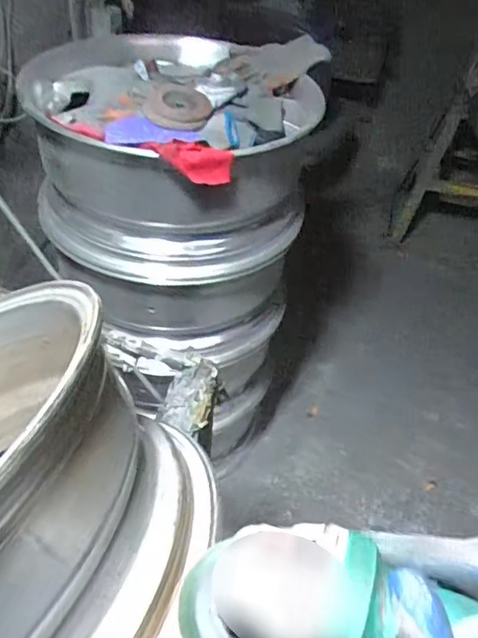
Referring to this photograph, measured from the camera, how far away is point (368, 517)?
4.095 feet

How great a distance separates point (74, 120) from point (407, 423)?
1116 millimetres

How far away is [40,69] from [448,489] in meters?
1.275

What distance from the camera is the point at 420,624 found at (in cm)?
27.2

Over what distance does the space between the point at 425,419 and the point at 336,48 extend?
1023mm

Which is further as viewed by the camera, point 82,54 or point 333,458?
point 333,458

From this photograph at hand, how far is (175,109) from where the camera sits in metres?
0.810

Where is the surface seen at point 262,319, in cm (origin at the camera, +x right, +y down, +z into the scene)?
(4.5, 0.2, 107.2)

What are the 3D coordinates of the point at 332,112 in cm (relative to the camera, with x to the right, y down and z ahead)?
(27.3, -60.5, 161.2)

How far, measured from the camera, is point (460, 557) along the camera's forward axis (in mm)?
320

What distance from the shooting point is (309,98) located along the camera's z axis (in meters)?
0.951

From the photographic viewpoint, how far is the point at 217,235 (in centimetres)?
86.3

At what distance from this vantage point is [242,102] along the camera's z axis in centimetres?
87.5

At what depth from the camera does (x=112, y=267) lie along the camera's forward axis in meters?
0.886

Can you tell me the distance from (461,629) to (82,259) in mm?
757

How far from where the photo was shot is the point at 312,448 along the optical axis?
1378 millimetres

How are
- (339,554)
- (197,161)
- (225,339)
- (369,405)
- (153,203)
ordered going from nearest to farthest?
(339,554), (197,161), (153,203), (225,339), (369,405)

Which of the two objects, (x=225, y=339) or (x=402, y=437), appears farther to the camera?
(x=402, y=437)

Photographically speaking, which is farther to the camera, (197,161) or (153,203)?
(153,203)

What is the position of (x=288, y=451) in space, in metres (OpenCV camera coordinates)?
(0.123, 0.329, 1.358)

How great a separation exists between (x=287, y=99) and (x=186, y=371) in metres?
0.541

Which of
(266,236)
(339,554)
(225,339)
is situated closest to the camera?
(339,554)

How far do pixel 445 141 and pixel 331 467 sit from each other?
3.693 feet
